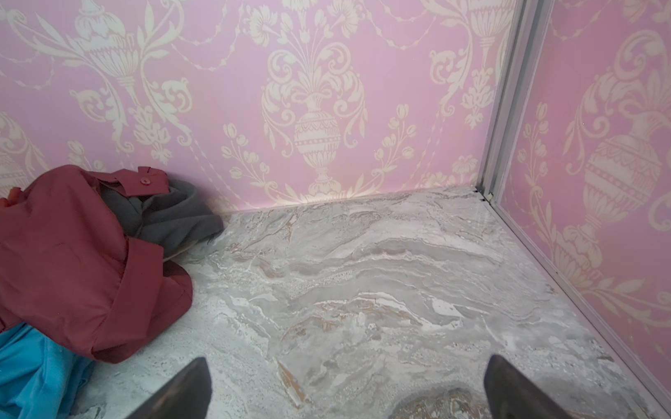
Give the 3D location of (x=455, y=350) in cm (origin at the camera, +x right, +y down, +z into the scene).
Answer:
(12.6, 13.8, 28.4)

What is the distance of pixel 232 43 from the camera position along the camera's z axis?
413 millimetres

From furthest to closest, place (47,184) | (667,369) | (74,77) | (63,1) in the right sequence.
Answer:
(74,77), (63,1), (47,184), (667,369)

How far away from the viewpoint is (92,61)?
420mm

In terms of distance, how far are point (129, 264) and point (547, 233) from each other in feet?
1.859

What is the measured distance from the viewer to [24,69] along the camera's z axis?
42.4 cm

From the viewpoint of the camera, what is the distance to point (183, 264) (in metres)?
0.433

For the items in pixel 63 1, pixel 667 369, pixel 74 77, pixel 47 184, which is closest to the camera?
pixel 667 369

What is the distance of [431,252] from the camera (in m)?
0.398

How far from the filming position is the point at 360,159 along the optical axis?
20.44 inches

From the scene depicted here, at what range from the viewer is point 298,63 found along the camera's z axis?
16.93 inches

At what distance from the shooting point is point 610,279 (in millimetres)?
326

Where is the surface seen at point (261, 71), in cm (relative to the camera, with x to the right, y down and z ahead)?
(-11.2, -19.9, 43.4)

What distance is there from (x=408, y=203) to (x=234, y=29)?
1.218 ft

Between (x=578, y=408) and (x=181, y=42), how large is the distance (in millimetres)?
608

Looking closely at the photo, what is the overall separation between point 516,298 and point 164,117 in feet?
1.864

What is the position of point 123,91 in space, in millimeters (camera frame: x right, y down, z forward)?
(-326, -170, 443)

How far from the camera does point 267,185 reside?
53.9cm

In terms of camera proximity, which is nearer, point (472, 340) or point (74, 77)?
point (472, 340)

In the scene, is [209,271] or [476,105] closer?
[209,271]

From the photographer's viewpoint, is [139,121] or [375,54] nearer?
[375,54]

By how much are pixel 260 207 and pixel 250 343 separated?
0.948 feet

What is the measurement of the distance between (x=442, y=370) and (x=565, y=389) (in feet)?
0.350
